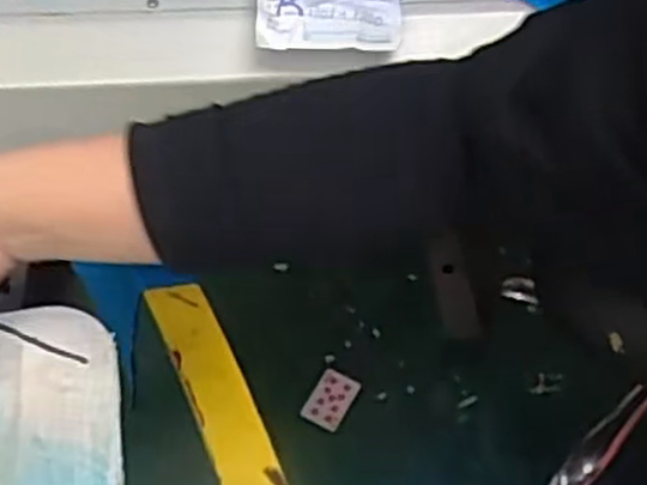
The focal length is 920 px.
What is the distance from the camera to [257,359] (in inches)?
57.70

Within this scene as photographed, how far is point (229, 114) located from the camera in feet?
1.451

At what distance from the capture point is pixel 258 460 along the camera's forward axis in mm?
642

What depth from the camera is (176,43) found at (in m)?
0.487

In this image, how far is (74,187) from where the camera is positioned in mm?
428

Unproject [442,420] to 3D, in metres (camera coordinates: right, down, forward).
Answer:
(0.182, 0.266, 1.462)

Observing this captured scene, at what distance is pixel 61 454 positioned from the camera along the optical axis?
47.7cm

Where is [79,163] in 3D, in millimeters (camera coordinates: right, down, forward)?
(-114, -37, 428)

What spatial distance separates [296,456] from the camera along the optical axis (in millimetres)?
1425

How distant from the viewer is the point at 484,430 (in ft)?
4.774

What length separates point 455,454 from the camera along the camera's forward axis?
4.741 feet

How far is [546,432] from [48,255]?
1144 mm

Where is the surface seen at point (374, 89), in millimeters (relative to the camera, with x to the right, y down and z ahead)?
(24, -74, 436)

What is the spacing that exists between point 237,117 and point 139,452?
38.97 inches
